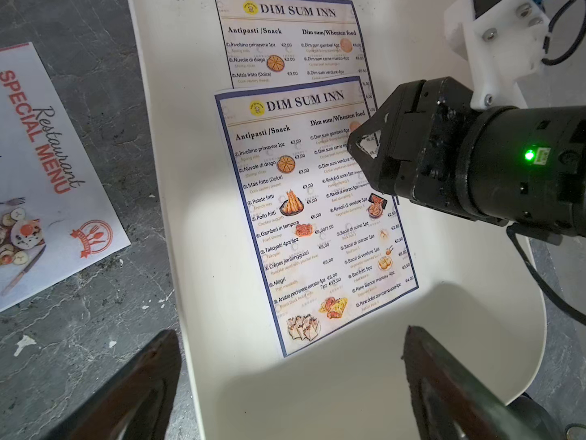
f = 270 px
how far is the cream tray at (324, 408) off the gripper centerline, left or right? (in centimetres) right by 2.3 centimetres
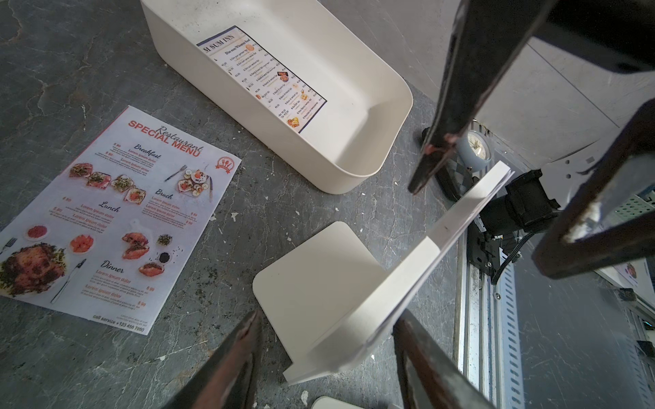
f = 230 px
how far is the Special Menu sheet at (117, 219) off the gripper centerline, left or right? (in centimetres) left by 21.0 centimetres
